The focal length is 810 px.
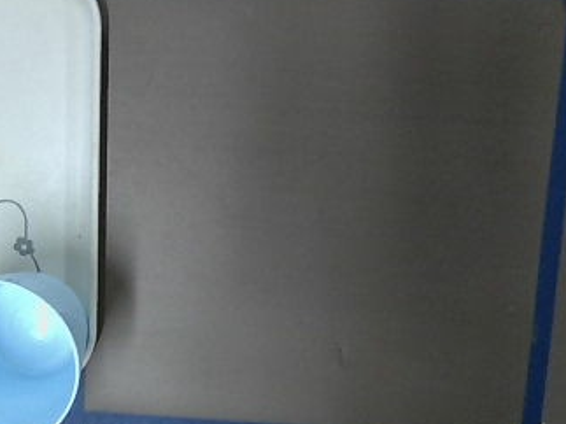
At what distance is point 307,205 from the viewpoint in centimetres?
41.9

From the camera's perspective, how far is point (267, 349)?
0.42 meters

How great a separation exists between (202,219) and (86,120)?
3.04 inches

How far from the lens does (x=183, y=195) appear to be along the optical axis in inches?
16.32

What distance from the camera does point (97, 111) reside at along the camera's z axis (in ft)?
1.31

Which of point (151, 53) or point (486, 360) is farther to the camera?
point (486, 360)

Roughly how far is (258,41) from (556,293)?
0.20m

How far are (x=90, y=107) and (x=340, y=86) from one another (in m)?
0.13

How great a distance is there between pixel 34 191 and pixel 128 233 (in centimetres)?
5.3

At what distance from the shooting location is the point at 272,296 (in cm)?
42.3

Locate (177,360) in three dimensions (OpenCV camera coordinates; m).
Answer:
(-0.055, 0.078, 0.423)

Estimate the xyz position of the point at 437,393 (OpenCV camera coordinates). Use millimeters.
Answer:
(80, 95, 433)

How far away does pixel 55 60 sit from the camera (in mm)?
402

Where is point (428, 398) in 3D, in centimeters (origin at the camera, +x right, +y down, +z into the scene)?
(7.6, 9.8, 43.3)

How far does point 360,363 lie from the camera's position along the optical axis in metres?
0.43

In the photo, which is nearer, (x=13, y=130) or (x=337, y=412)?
(x=13, y=130)

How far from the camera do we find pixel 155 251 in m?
0.42

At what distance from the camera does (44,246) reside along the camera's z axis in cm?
41.1

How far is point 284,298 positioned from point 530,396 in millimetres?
138
